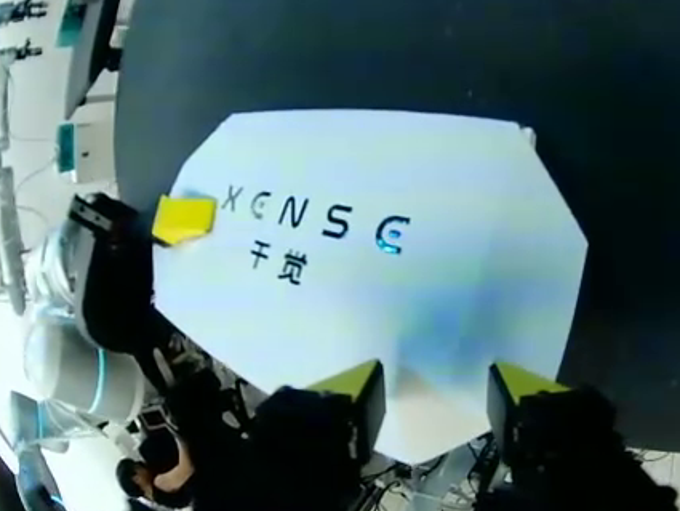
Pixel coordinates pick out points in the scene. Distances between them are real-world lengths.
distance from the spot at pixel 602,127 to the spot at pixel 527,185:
2.5 inches
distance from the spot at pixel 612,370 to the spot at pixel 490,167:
5.8 inches
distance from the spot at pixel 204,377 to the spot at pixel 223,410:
10.6 inches
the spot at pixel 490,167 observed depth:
4.7 inches
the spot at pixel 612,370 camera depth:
5.6 inches
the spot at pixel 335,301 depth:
5.6 inches
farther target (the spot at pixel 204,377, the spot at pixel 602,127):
the spot at pixel 204,377
